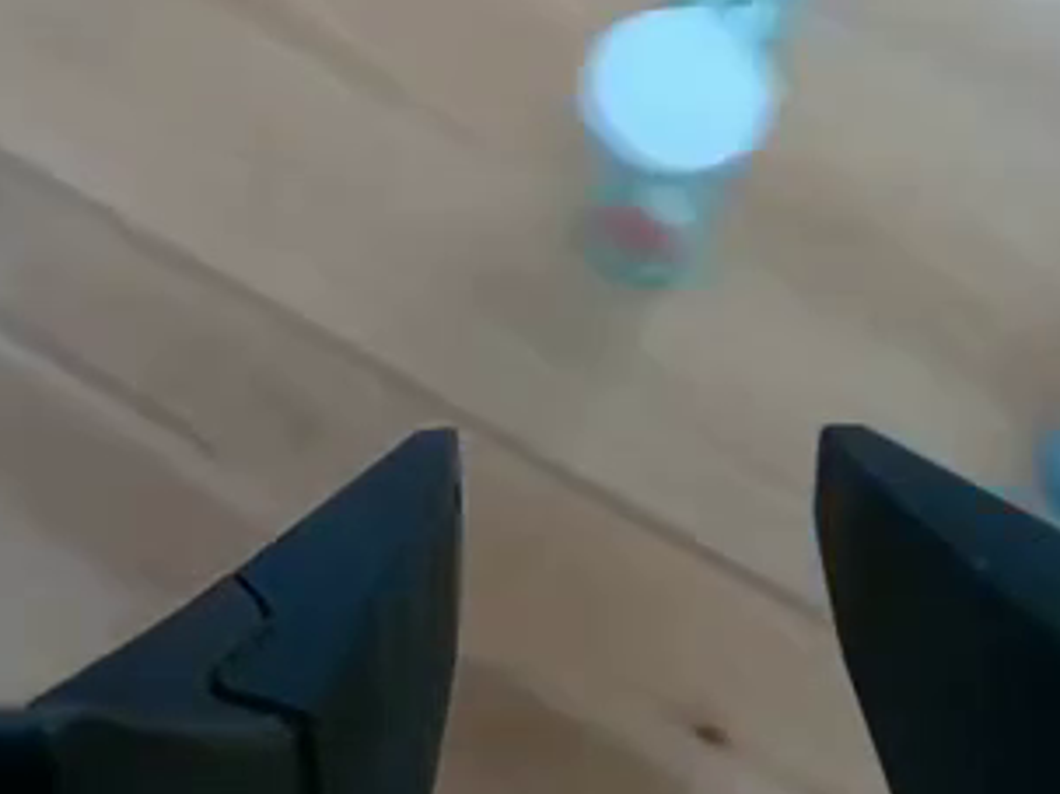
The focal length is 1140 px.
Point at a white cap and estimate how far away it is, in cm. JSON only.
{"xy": [680, 96], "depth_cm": 16.3}
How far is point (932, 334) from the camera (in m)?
0.218
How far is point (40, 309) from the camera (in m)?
0.363
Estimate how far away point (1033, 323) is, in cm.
21.9
